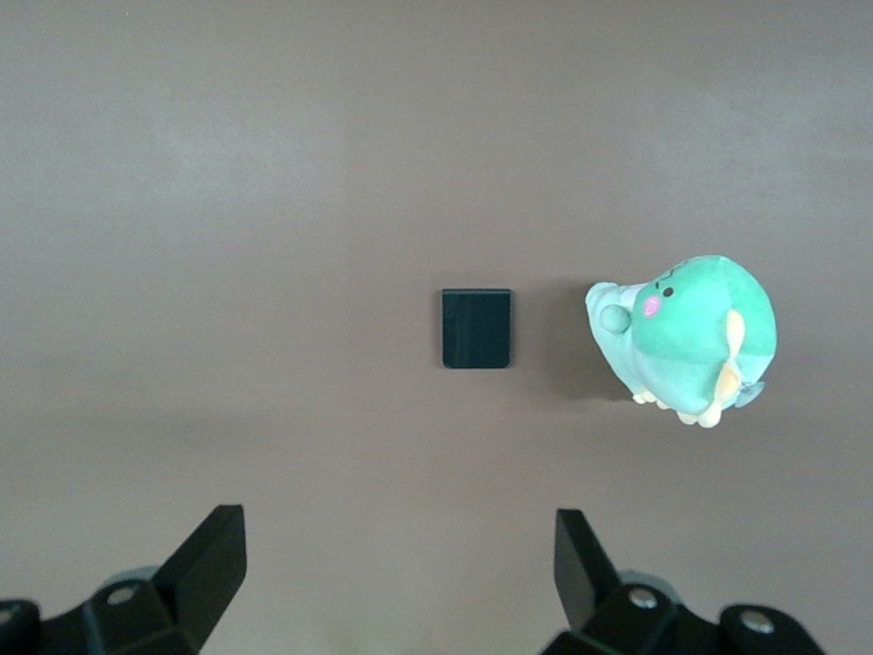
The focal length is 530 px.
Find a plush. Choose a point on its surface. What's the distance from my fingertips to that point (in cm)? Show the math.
Where the fingertips would meet: pixel (405, 521), depth ≈ 16.4 cm
Plush: pixel (686, 337), depth ≈ 39.0 cm
Forward = object depth − fingertip depth = 39.0 − 16.4 = 22.6 cm
Right of the fingertips ≈ 19.4 cm
Down from the fingertips ≈ -5.4 cm
Straight-line distance = √(forward² + right² + down²) = √(22.6² + 19.4² + (-5.4)²) = 30.3 cm
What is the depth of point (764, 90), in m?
0.515
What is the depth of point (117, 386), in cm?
58.9
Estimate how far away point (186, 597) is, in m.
0.116
